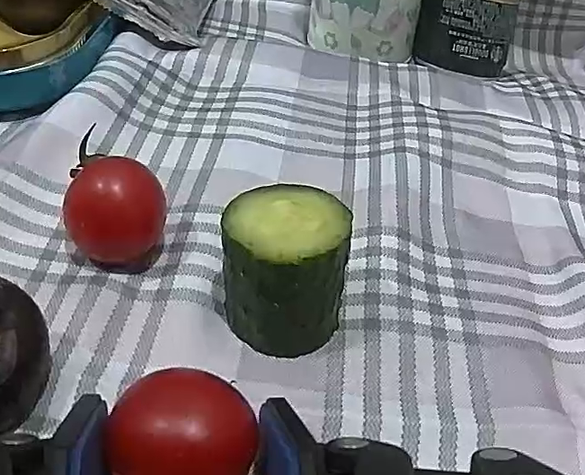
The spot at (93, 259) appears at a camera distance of 21 centimetres.
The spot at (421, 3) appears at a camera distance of 37 centimetres.
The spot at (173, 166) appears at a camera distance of 26 centimetres.
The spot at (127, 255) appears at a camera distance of 21 centimetres.
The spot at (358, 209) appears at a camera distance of 25 centimetres.
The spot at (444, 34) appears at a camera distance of 37 centimetres.
